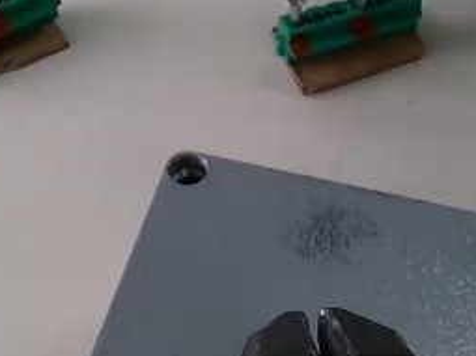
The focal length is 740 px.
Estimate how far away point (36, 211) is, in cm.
20.9
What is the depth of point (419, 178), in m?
0.215
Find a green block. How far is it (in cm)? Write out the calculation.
Location: (336, 27)
Endpoints: (276, 44), (421, 0)
Apparent size = √((421 - 276)² + (44 - 0)²) = 152 px
Real size ≈ 4.7 cm
Depth = focal length × real size / apparent size = 740 × 4.7 / 152 = 22.9 cm
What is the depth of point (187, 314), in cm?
12.9
